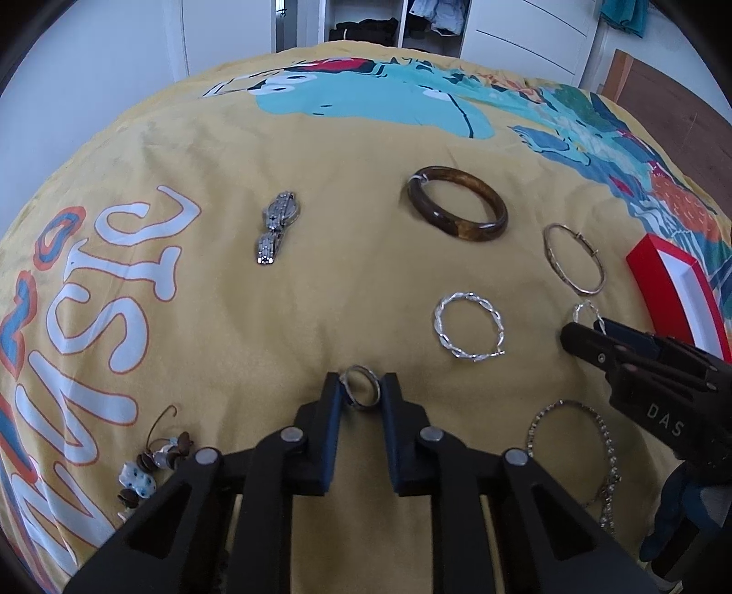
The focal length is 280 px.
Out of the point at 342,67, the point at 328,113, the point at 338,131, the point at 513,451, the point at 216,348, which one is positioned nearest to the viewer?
the point at 513,451

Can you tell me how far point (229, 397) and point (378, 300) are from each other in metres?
0.08

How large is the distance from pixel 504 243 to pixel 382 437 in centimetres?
14.4

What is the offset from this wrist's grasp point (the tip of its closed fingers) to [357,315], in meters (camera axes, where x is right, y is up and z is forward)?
(-0.002, 0.031, 0.000)

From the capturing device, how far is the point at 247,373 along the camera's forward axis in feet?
0.36

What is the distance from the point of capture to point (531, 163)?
0.789ft

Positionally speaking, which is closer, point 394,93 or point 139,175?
point 139,175

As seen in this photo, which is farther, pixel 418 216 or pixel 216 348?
pixel 418 216

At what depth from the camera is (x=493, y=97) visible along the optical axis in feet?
1.29

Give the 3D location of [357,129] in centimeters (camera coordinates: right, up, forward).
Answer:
(-0.4, 16.6, 22.4)

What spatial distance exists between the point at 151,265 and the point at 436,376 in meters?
0.17

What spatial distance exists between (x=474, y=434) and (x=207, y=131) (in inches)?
13.63

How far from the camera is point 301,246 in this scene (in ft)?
0.50

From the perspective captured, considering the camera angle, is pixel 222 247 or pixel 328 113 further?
pixel 328 113

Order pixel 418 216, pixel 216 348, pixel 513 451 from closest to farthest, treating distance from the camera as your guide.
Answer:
1. pixel 513 451
2. pixel 216 348
3. pixel 418 216

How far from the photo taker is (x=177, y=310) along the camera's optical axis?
0.12 meters

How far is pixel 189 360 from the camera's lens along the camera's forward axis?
4.29 inches

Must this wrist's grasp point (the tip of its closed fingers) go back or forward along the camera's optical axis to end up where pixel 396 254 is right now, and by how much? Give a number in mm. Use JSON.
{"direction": "forward", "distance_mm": 22}

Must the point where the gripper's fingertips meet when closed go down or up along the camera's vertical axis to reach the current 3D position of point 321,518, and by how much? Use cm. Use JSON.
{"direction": "down", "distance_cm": 4.3}

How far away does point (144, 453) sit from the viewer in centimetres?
8.1

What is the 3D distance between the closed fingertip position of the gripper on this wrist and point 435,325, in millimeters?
44

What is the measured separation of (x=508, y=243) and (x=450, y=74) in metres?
0.61

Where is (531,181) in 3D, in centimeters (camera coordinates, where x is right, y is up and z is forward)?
(16.7, 12.5, 21.9)

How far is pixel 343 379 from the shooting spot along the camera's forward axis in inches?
4.38

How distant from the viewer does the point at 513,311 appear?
0.14 metres

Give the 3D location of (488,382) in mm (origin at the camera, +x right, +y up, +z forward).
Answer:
(58, -34, 117)

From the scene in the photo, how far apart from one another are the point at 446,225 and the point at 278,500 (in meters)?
0.16
